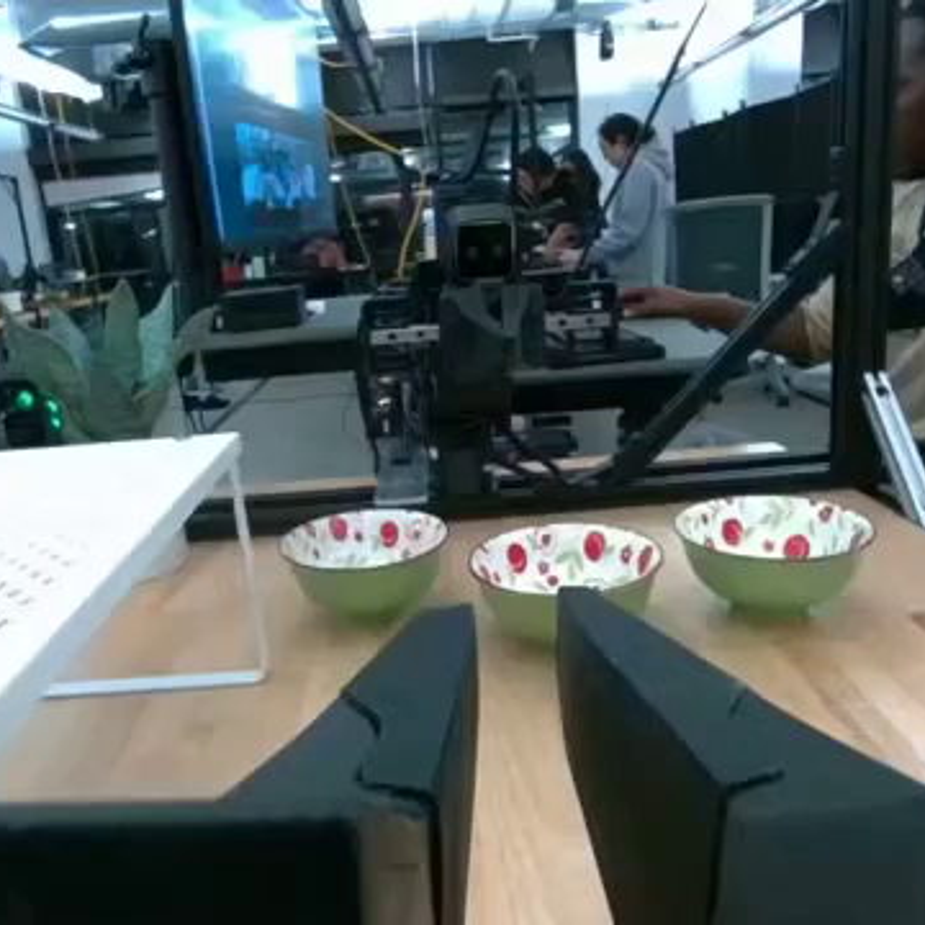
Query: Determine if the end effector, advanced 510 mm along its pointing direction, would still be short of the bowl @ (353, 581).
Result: No
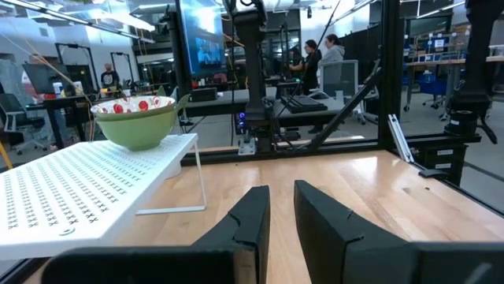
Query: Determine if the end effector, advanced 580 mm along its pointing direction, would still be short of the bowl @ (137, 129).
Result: No
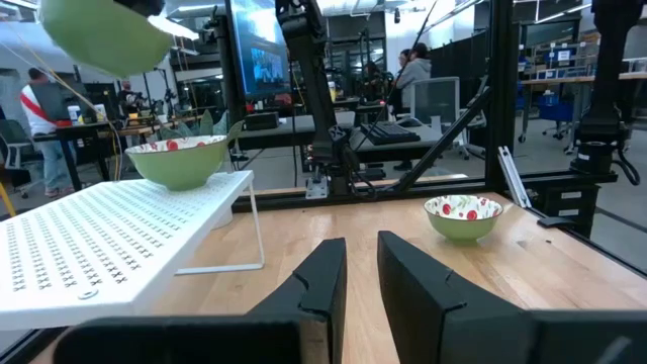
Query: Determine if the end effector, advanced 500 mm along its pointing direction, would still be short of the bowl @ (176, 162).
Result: No
